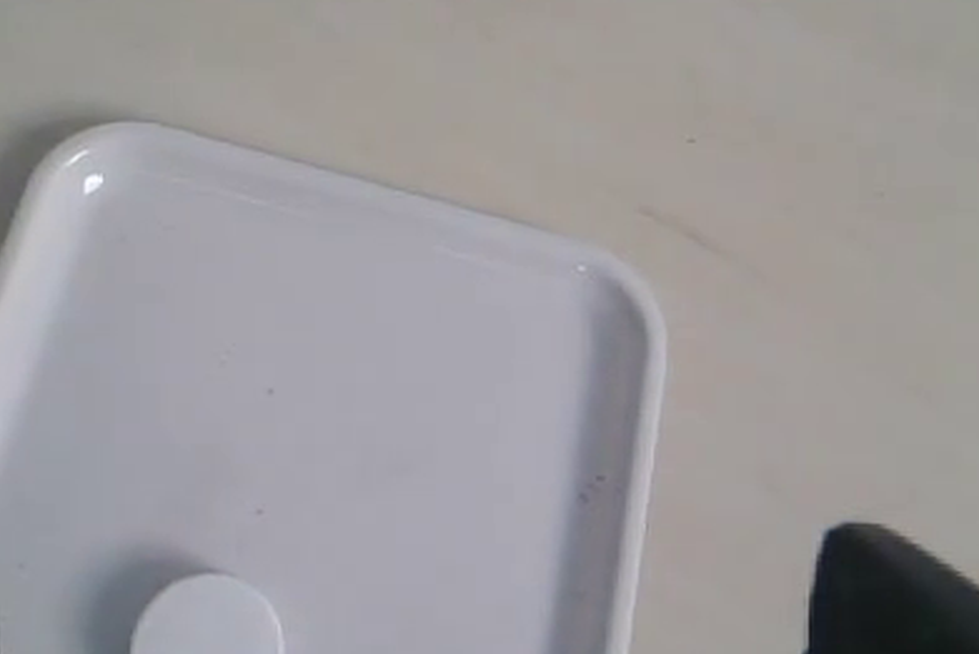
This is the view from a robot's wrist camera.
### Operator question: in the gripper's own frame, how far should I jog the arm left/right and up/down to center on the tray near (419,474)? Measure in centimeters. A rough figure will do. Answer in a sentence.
Move 1 cm to the right and 10 cm down.

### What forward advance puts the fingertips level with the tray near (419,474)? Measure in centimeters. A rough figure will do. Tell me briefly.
Around 21 cm to go.

